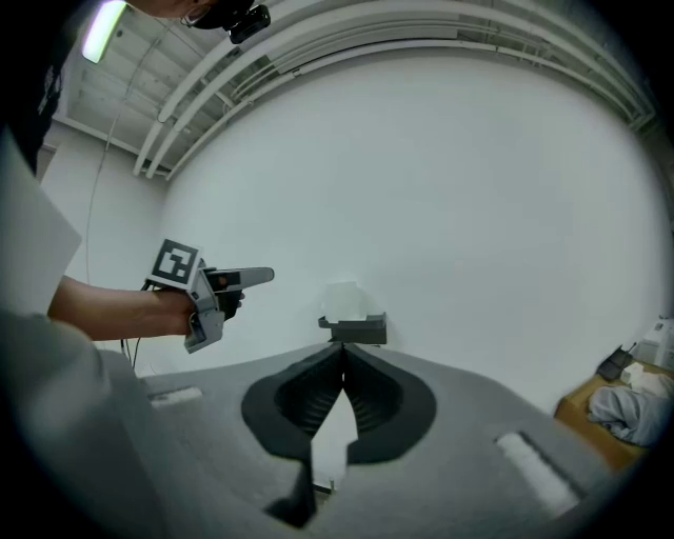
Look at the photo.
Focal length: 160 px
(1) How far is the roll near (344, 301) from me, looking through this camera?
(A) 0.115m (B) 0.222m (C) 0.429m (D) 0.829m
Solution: C
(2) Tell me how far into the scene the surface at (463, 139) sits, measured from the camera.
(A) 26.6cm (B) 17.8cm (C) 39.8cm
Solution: C
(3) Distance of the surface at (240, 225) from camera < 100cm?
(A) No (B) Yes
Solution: B
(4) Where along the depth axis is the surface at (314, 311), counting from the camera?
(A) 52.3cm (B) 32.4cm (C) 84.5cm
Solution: A
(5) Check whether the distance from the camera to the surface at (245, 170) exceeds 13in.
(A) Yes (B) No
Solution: A
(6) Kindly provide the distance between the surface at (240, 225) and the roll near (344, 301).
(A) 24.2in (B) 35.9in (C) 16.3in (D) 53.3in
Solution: A
